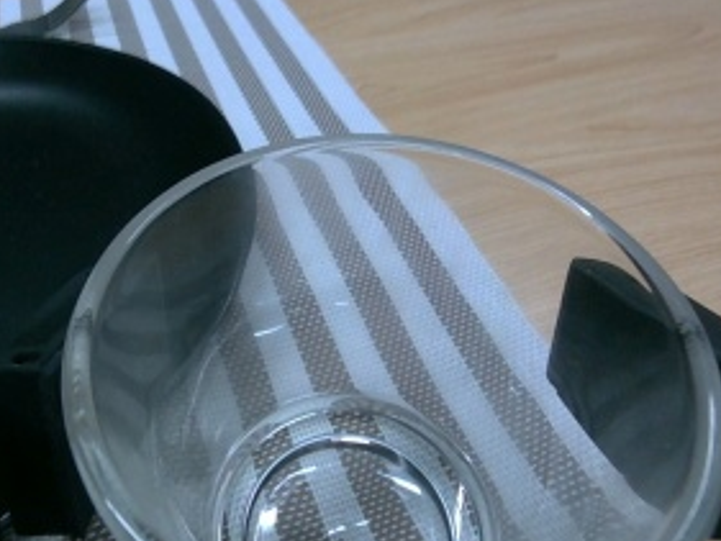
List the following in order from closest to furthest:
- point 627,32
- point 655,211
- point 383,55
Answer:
point 655,211, point 383,55, point 627,32

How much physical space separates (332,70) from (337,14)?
5.8 cm

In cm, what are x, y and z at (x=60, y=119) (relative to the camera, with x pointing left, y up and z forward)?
(11.5, 5.8, 20.1)

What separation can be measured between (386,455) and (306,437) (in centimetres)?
1.8

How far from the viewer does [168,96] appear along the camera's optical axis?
193mm

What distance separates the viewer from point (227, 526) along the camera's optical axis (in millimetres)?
103

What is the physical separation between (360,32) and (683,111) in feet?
0.510

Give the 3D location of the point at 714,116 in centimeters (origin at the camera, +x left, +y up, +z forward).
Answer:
(-15.6, 6.8, 26.2)

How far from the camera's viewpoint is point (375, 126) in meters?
0.234

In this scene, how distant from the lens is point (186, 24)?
277 millimetres

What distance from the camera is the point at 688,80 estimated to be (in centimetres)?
28.1

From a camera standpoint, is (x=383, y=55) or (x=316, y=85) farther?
(x=383, y=55)

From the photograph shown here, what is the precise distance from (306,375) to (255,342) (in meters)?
0.016

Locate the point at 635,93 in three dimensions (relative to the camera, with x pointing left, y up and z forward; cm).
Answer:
(-12.6, 8.2, 27.0)

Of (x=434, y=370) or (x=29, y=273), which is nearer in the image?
(x=434, y=370)

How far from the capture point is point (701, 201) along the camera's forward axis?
0.221m

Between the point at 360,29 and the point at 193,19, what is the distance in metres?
0.087

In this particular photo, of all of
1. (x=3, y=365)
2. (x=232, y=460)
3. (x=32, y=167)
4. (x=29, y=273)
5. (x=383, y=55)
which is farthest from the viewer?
(x=383, y=55)

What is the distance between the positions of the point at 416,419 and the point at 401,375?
0.010 meters

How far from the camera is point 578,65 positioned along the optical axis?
282mm

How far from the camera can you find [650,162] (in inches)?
9.24

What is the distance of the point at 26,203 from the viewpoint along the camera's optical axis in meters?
0.178

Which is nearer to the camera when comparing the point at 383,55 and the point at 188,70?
the point at 188,70
